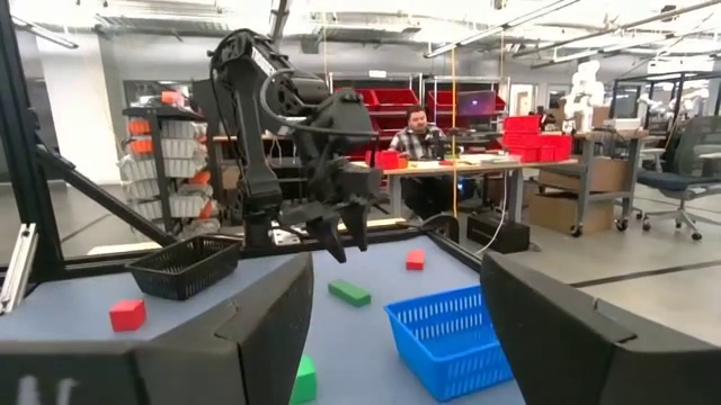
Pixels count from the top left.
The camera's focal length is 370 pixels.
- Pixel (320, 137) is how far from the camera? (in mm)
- 487 mm.
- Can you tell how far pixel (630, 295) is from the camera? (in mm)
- 2236 mm.
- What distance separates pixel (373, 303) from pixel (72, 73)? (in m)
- 5.592 m.
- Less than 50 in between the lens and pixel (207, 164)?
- No.
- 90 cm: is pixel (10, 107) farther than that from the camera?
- No.
